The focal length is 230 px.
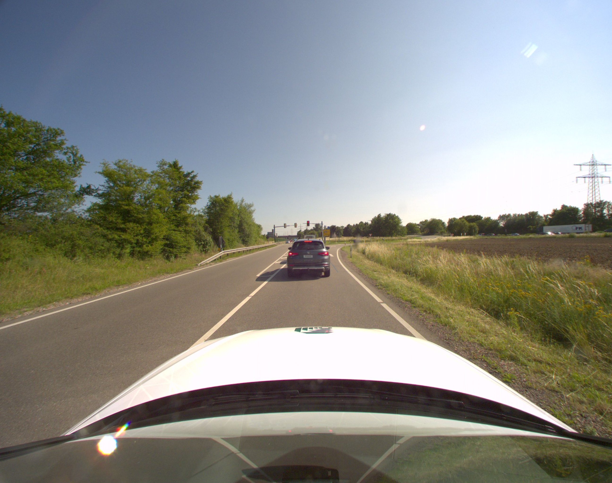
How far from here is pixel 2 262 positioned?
7.56 metres

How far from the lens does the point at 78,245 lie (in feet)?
34.4

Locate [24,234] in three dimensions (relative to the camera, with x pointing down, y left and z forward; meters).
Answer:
(-0.24, 12.38, 9.92)

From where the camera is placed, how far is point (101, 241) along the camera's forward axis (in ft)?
37.6

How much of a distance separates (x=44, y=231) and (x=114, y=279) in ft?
14.7

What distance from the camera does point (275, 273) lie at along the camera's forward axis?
35.1ft

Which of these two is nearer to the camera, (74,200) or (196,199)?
(74,200)

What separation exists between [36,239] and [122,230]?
533cm

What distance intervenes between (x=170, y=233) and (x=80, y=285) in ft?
27.4

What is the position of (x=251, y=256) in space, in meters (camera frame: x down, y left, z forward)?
(1.61, 5.88, 22.70)

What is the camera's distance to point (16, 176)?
31.3ft

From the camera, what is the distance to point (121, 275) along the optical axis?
31.8 ft

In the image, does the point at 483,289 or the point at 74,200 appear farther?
the point at 74,200

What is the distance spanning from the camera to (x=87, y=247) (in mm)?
10658

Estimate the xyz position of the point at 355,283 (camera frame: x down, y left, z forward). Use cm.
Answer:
(149, -158, 794)

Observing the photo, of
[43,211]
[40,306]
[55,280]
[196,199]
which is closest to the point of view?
[40,306]

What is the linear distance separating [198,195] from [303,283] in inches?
631

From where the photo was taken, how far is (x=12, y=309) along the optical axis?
5.43 metres

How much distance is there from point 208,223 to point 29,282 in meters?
21.3

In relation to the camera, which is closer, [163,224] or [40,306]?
[40,306]

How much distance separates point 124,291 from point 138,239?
7787mm

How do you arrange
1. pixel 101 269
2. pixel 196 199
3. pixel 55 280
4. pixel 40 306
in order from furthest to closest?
1. pixel 196 199
2. pixel 101 269
3. pixel 55 280
4. pixel 40 306

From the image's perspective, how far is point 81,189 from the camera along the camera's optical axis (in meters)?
13.0
